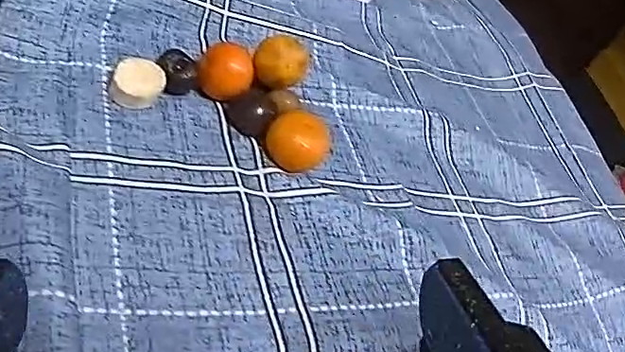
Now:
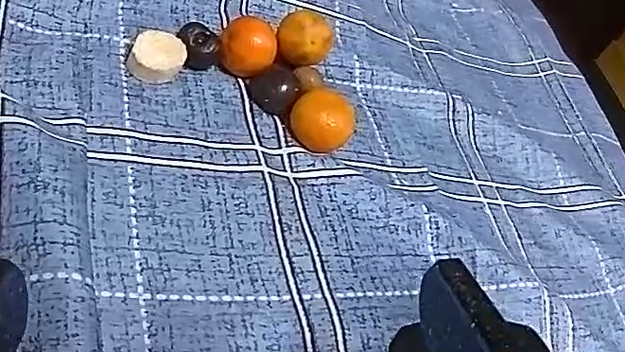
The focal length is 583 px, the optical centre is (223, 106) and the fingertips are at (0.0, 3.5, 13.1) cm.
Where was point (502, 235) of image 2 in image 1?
[478, 248]
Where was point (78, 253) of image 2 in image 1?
[61, 272]
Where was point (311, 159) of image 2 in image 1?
[287, 179]
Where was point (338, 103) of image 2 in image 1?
[314, 124]
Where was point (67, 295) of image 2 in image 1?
[51, 311]
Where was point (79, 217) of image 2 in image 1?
[63, 238]
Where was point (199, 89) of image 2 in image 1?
[178, 114]
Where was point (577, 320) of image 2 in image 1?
[554, 329]
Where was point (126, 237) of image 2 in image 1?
[107, 256]
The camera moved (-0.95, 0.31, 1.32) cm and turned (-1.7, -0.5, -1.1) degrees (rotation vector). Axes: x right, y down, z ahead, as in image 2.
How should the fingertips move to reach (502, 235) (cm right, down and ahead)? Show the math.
Match in image 1: (478, 248)
Lens distortion: too large to triangulate
Depth: about 32.0 cm
Right of the camera: about 17.0 cm
Down from the camera: about 7.8 cm
From the fingertips = (right, down, depth) - fingertips = (17.0, 7.8, 32.0) - (0.0, 3.5, 13.1) = (17.0, 4.3, 18.9) cm
Would the fingertips close on that exact spot? no
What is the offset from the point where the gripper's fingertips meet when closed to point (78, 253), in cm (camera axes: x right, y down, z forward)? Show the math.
Match in image 1: (61, 272)
Lens distortion: too large to triangulate
Depth: about 21.4 cm
Right of the camera: about -5.6 cm
Down from the camera: about 5.6 cm
From the fingertips = (right, down, depth) - fingertips = (-5.6, 5.6, 21.4) - (0.0, 3.5, 13.1) = (-5.6, 2.1, 8.3) cm
Would the fingertips close on that exact spot? no
